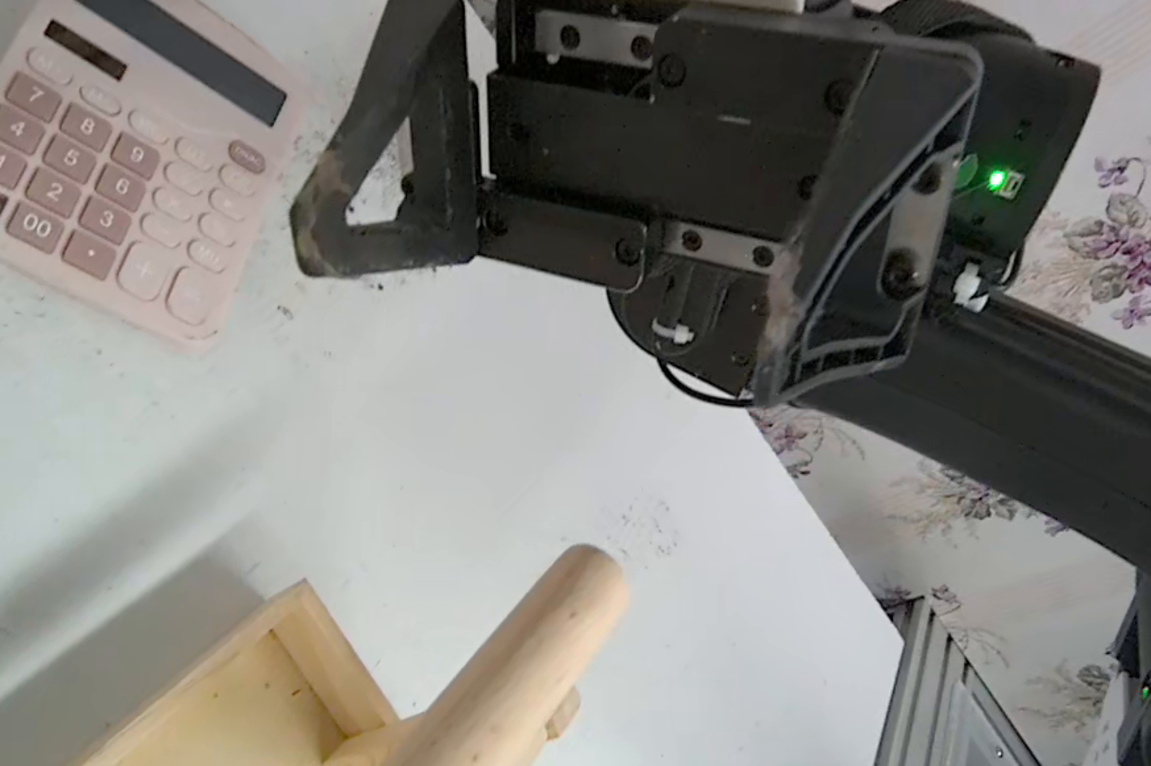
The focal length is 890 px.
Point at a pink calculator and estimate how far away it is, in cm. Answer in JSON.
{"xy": [111, 171], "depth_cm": 38.8}
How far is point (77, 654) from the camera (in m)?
0.335
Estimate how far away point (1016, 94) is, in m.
0.257
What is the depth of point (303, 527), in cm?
41.5
